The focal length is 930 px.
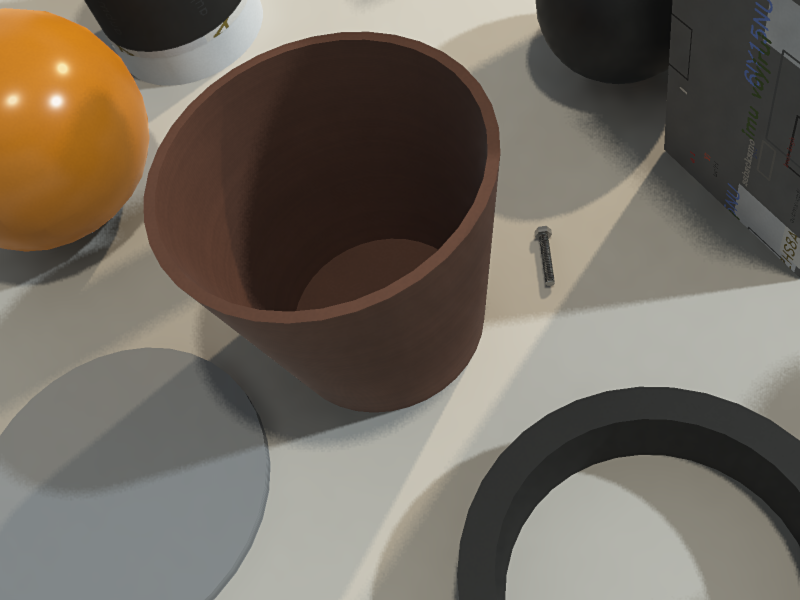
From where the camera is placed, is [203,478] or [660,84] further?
[660,84]

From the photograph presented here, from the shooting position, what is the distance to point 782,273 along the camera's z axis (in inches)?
10.72

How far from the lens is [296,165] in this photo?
0.275 m

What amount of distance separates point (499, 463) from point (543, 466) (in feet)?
0.038

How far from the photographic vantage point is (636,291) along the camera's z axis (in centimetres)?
27.9

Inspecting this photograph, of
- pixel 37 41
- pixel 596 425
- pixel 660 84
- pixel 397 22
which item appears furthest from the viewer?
pixel 397 22

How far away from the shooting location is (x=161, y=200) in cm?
23.5

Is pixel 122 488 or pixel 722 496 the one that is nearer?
pixel 722 496

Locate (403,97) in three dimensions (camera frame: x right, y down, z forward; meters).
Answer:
(0.001, -0.056, 0.256)

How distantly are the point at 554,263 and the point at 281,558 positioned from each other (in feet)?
0.396

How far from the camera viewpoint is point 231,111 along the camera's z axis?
0.253 m

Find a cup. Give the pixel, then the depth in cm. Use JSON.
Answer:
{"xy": [337, 212], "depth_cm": 29.2}

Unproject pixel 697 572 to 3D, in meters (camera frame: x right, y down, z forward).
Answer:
(0.075, 0.069, 0.234)

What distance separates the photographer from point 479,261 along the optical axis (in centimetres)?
22.9

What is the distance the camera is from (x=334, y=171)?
0.922 feet

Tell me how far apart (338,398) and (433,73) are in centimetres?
9.4

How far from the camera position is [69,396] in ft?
0.971

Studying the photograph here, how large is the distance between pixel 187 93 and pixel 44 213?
94 millimetres
